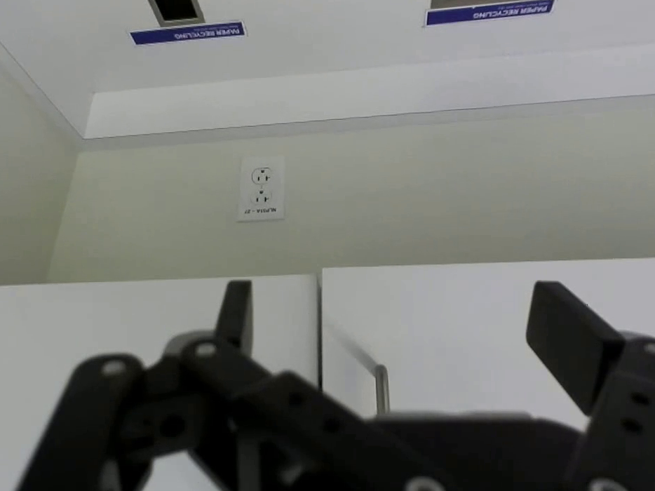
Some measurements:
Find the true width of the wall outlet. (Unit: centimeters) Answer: Looks like 7 centimeters.
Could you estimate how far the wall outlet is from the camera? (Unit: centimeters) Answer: That's 82 centimeters.
